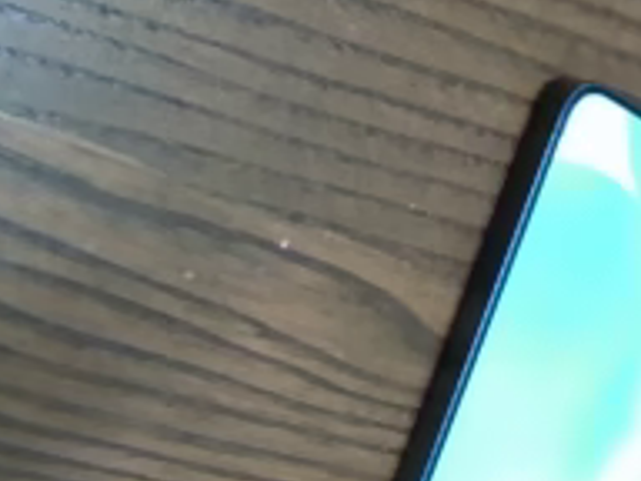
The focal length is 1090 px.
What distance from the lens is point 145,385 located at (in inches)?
7.13

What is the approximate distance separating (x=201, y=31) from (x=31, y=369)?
0.196ft

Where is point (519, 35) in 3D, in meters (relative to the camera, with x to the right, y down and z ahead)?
(0.038, -0.039, 0.214)

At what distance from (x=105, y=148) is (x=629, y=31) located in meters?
0.12

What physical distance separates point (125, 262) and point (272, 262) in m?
0.03

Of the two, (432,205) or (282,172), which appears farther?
(432,205)

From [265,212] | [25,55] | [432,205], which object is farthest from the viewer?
[432,205]

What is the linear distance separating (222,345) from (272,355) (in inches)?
0.44

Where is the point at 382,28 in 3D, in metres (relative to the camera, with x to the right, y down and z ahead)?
(0.011, -0.037, 0.195)

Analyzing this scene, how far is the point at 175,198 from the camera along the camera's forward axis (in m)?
0.18

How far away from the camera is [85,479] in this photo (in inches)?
6.99

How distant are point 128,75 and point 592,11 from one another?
10.4 cm

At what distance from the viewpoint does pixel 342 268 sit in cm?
20.1

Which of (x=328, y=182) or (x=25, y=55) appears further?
(x=328, y=182)

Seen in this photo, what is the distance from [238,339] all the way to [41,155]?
0.160 feet

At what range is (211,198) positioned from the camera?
0.18 m

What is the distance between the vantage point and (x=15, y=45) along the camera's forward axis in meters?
0.16

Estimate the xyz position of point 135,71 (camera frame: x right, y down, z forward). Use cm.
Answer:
(-2.9, -2.6, 17.0)

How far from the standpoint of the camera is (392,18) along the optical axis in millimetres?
197

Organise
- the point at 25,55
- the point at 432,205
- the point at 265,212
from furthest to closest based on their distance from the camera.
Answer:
1. the point at 432,205
2. the point at 265,212
3. the point at 25,55

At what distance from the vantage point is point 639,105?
0.784ft

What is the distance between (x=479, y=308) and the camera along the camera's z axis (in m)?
0.22
